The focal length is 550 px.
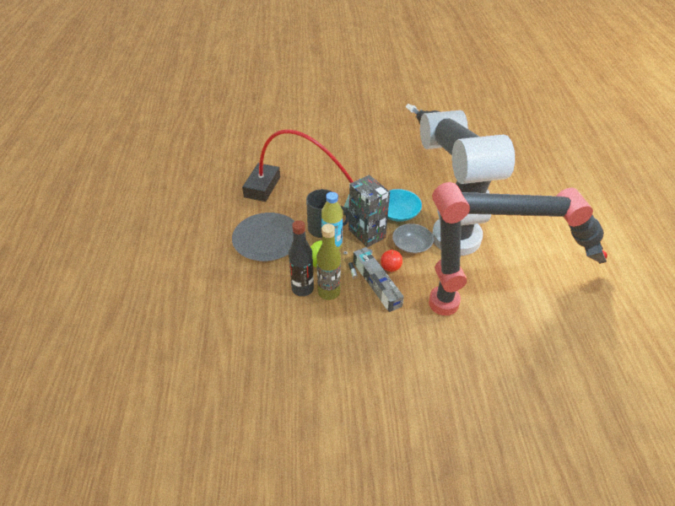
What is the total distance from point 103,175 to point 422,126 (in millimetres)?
1041

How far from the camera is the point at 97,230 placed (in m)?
1.610

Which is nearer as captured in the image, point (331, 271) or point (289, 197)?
point (331, 271)

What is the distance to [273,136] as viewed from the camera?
60.43 inches

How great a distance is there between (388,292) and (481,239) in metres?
0.345

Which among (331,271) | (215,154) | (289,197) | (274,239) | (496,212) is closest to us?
(496,212)

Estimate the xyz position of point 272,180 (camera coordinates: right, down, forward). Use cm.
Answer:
(-20.3, -22.7, 172.0)

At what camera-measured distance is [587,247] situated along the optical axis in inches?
52.35

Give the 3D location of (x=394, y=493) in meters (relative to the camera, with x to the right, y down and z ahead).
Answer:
(0.114, 0.480, 1.092)

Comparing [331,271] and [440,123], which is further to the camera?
[440,123]

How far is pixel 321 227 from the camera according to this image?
1.561 m

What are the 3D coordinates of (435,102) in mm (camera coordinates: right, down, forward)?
(378, -580, 2109)

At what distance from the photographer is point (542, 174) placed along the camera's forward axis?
5.920 feet

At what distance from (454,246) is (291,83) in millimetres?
1265

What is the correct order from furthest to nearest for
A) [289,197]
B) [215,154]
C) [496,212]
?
[215,154]
[289,197]
[496,212]

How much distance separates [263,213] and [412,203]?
45.3 centimetres

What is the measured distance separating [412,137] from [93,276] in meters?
1.141

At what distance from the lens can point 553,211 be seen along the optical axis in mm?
1199

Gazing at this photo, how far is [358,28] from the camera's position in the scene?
100.69 inches

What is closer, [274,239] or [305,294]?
[305,294]

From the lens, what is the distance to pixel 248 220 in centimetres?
162.1

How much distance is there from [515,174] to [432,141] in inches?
13.75

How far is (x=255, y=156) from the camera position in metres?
1.865
